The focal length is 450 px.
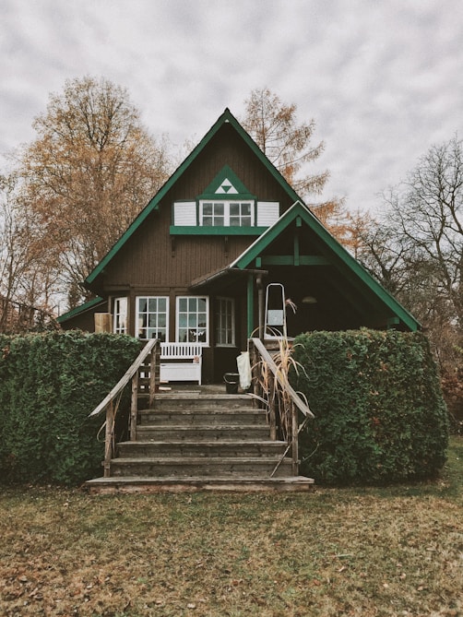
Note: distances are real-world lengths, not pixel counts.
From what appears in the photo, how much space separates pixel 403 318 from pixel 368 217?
53.5 ft

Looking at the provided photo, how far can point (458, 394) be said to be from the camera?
10570 millimetres

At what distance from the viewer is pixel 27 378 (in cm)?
614

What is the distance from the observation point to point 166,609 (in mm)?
3166

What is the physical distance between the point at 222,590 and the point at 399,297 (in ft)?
74.2

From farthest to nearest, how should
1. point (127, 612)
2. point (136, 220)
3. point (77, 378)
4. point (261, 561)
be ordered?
point (136, 220)
point (77, 378)
point (261, 561)
point (127, 612)

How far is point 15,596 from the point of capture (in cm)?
332

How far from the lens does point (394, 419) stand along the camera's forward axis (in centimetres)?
610

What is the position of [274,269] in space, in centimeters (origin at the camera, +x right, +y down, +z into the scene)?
(113, -102, 1177)

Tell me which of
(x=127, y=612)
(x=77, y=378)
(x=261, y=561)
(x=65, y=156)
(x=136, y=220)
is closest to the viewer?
(x=127, y=612)

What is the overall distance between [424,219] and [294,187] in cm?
830

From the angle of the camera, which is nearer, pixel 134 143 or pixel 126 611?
pixel 126 611

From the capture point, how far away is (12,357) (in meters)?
6.31

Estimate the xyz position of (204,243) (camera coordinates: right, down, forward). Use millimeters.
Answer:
(-758, -1799, 12414)

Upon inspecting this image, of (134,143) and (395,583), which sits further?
(134,143)

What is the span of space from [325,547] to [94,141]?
77.4ft

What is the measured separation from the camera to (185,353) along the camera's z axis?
1158 centimetres

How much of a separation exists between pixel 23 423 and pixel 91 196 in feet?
55.5

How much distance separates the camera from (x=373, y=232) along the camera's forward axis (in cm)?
2453

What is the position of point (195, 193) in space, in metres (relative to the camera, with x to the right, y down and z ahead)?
(-1.04, -3.30, 12.74)

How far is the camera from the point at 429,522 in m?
4.71

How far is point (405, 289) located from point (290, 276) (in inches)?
562
